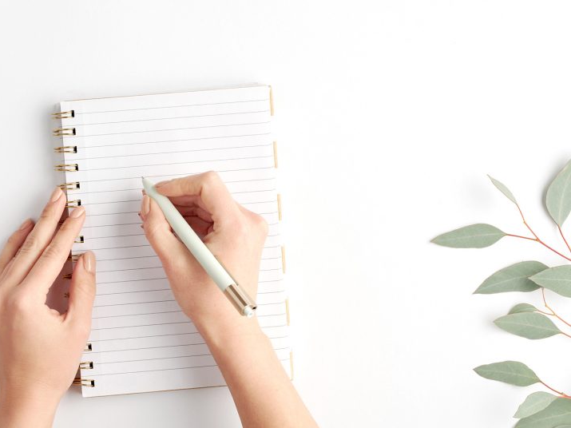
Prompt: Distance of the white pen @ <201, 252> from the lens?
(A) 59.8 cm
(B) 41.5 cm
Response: (A)

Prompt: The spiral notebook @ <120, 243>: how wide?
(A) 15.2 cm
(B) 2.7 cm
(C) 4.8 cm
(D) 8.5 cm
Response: (A)

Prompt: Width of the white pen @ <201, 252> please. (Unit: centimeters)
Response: 1.0 cm.

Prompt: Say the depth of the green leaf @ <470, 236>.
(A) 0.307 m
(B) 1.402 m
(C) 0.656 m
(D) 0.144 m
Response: (C)

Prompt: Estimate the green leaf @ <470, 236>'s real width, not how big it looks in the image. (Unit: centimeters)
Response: 1.6 cm.

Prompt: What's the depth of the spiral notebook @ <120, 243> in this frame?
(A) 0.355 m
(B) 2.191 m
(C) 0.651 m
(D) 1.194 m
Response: (C)

